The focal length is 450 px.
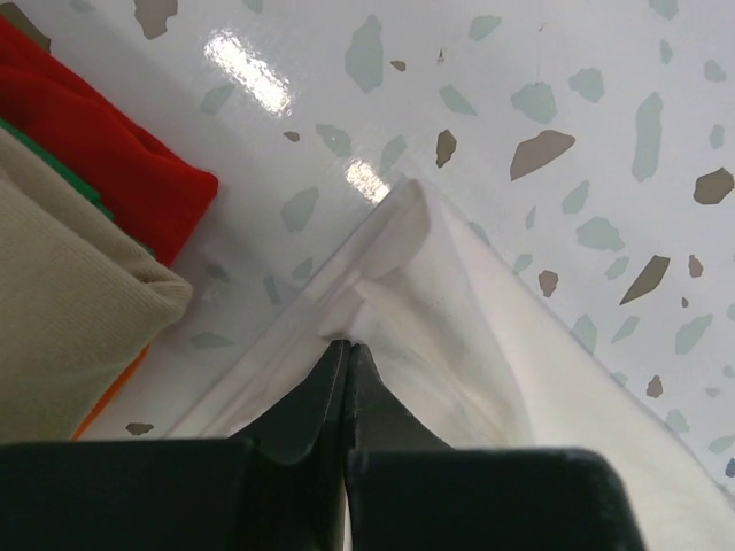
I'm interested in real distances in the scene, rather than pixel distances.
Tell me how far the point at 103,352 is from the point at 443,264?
4.49 inches

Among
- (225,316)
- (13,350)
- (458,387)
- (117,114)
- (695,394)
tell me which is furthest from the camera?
(695,394)

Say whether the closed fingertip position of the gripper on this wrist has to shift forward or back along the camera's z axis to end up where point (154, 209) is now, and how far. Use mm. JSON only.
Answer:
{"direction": "back", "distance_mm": 29}

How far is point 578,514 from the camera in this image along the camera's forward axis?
0.101 feet

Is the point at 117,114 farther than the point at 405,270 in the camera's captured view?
No

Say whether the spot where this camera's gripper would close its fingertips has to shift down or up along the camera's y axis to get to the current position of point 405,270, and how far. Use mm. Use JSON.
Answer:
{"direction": "up", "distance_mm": 28}

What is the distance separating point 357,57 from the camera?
0.470ft

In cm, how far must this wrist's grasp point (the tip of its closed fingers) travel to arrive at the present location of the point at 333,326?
1.8

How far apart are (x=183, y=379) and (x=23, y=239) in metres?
0.10

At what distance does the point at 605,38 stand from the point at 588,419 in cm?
15.2

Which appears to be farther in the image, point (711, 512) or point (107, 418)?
point (711, 512)

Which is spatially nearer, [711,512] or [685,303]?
[685,303]

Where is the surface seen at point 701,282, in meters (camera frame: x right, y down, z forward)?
(0.140, 0.002, 0.190)

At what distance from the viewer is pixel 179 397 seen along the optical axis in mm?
160

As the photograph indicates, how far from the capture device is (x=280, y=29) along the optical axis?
0.449 ft

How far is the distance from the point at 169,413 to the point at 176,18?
0.426 feet

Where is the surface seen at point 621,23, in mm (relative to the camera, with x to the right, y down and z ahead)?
(87, -90, 156)

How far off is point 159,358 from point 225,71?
0.321 ft

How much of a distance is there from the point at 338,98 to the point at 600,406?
0.546 feet

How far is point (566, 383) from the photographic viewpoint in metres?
0.19

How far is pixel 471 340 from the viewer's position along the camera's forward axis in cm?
17.5

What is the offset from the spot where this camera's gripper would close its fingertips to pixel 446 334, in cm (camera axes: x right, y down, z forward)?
(3.6, -0.3, 2.4)

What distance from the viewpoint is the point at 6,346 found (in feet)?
0.23

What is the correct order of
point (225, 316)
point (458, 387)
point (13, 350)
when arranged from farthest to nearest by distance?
point (458, 387)
point (225, 316)
point (13, 350)

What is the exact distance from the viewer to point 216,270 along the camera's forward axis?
151mm

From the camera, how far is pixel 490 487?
0.105ft

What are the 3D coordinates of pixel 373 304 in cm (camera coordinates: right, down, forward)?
(0.0, 0.9, 16.5)
